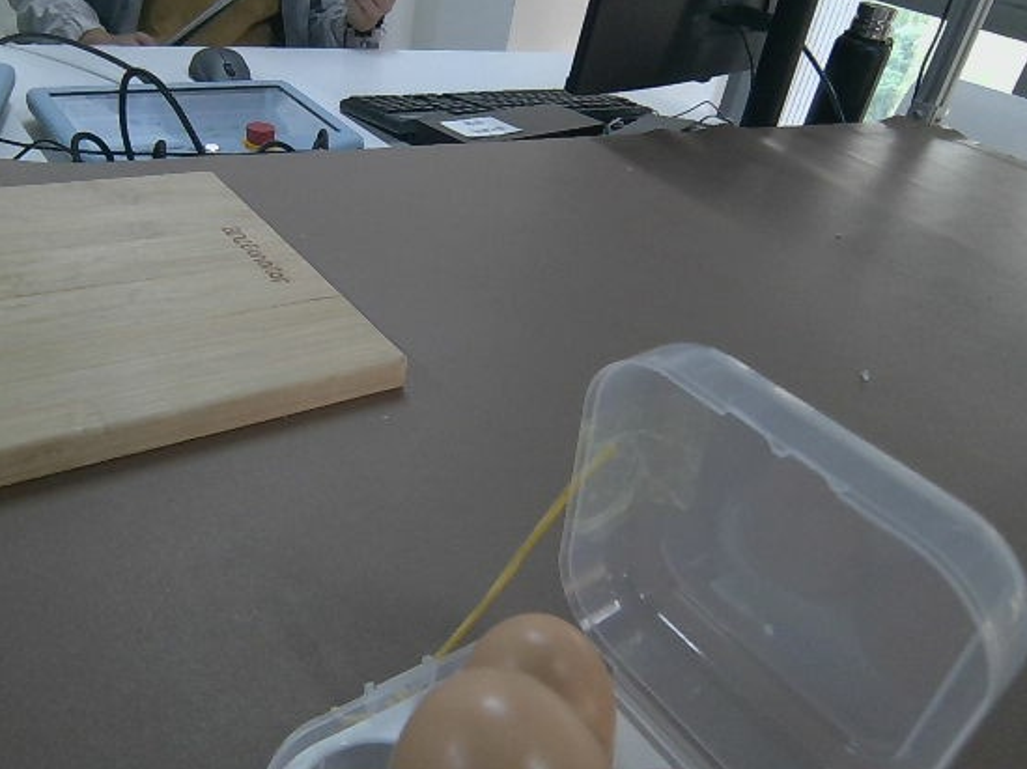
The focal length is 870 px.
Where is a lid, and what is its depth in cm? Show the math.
Pixel: (807, 618)
Opposite edges: (581, 484), (970, 729)
Size in the image = sqrt((970 - 581)^2 + (729 - 484)^2) = 460 px
Actual size: about 12.4 cm
Distance = focal length * actual size / size in the image = 870 * 12.4 / 460 = 23.5 cm
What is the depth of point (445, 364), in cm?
43.6
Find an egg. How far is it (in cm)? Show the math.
Pixel: (492, 734)
Opposite edges: (400, 733), (590, 733)
Size in the image = 590 - 400 = 190 px
Actual size: about 3.4 cm
Distance = focal length * actual size / size in the image = 870 * 3.4 / 190 = 15.6 cm
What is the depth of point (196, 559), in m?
0.302
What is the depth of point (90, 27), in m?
1.371
